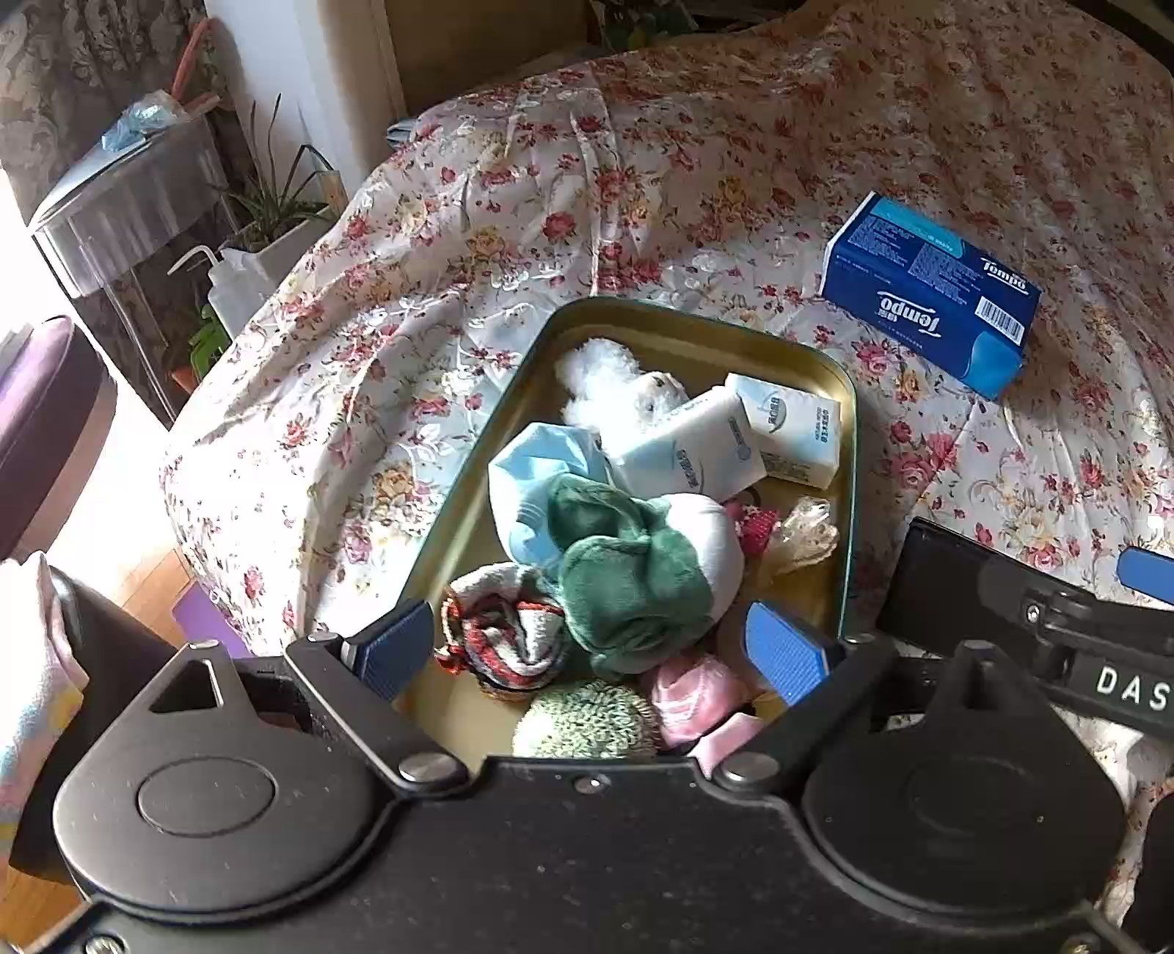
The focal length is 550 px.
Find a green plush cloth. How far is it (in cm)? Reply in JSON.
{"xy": [633, 588], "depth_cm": 19.3}
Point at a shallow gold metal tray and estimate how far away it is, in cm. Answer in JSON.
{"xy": [695, 349], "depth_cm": 35.0}
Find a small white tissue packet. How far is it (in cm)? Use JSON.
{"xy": [797, 425], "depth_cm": 29.1}
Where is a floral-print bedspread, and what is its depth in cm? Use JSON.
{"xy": [695, 177], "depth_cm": 38.3}
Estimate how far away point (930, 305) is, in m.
0.298
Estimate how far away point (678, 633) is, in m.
0.209
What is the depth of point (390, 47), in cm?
38.4
